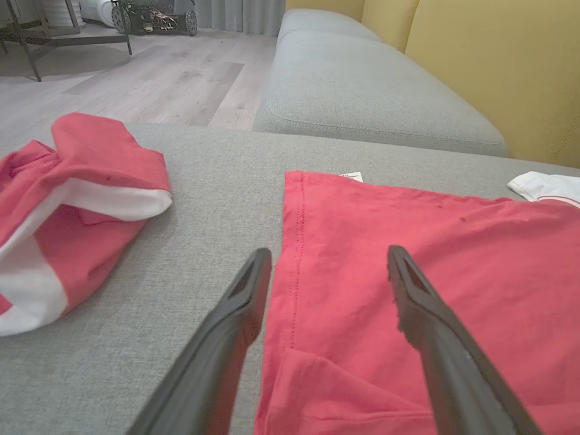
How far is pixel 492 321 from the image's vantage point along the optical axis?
18.4 cm

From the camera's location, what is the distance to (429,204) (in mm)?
281

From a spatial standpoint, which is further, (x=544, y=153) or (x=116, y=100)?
(x=116, y=100)

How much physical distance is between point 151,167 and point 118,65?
207.4 cm

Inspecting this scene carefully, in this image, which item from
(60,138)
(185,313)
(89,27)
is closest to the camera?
(185,313)

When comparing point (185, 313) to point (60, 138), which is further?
point (60, 138)

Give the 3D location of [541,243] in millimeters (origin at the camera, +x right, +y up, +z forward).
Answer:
(235, -23, 243)

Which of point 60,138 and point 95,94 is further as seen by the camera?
point 95,94

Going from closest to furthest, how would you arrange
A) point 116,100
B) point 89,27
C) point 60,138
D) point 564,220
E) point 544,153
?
point 60,138 < point 564,220 < point 544,153 < point 116,100 < point 89,27

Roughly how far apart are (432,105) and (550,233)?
468 millimetres

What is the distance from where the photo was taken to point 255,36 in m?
3.17

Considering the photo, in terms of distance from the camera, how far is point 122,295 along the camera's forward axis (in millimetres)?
200

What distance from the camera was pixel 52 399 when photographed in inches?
6.09

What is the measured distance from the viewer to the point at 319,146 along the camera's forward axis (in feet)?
1.29

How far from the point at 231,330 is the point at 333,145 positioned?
35.8 cm

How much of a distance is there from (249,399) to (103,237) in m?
0.14

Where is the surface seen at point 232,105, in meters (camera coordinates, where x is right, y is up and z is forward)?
(-0.280, 0.557, 1.532)

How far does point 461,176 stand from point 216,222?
0.953 ft

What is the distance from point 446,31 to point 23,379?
1.32 meters

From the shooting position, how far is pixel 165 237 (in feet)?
0.79

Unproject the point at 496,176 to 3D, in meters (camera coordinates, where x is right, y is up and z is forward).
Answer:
(0.268, 0.055, 0.352)

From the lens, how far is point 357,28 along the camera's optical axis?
1.78m

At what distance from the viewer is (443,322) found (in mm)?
68
